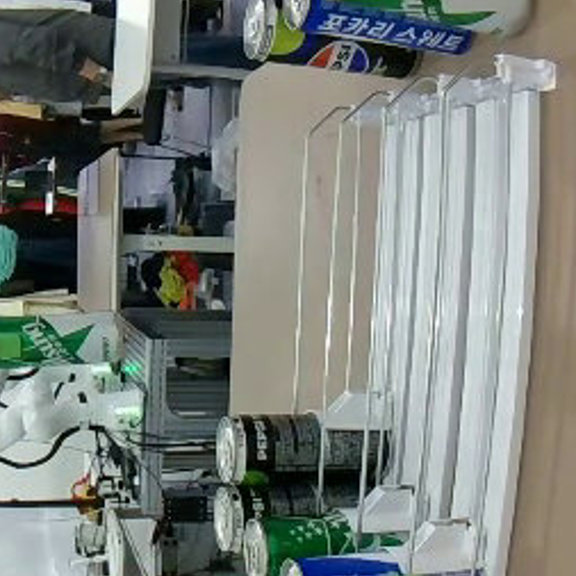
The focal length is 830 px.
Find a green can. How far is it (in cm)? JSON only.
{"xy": [267, 540], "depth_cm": 58.3}
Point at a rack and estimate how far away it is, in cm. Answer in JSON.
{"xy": [431, 308], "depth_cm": 60.7}
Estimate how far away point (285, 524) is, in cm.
58.9
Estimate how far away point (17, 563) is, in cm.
332.2
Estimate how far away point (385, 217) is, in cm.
68.0
